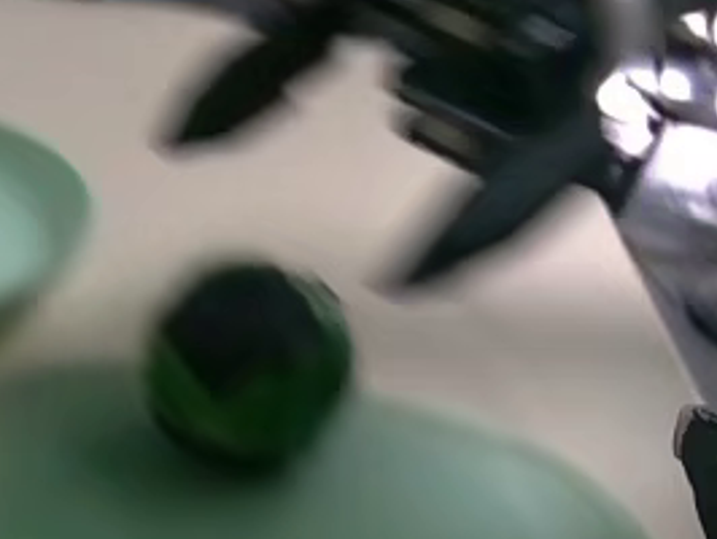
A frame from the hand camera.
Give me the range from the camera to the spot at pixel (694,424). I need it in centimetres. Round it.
It's 10 cm away.
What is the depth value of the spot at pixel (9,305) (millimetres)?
I'd say 335 mm.
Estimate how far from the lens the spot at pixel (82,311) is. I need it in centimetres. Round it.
I'd estimate 36 cm.
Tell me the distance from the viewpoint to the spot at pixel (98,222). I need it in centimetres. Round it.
Around 43 cm.
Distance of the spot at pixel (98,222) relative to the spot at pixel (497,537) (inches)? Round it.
About 9 in.
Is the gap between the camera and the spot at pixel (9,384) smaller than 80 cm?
Yes.
